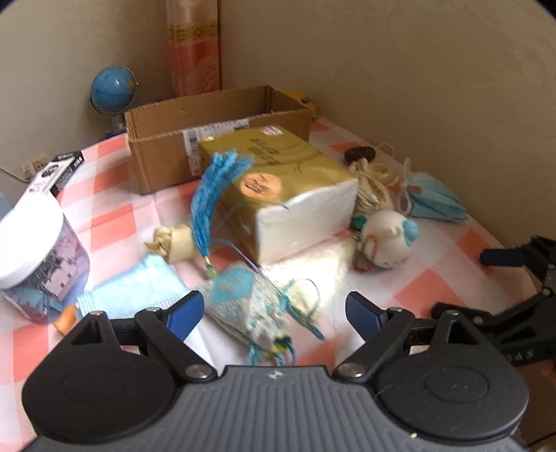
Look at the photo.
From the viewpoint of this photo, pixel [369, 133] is 39.8 cm away.
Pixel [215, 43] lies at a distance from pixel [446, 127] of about 81.2 cm.
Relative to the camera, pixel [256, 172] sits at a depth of 20.1 cm.
